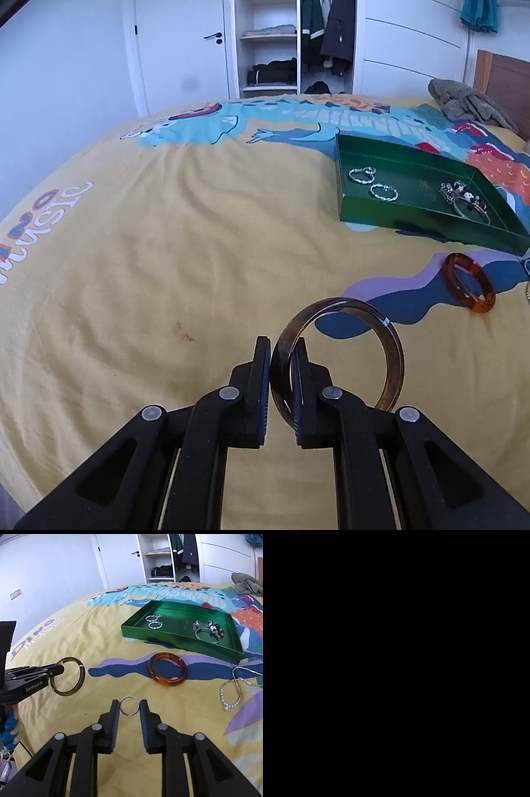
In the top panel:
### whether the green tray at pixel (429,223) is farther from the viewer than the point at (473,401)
Yep

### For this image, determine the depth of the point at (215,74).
64.2 inches

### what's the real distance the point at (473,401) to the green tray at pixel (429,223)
7.7 inches

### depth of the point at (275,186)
12.6 inches

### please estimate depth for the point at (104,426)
5.1 inches

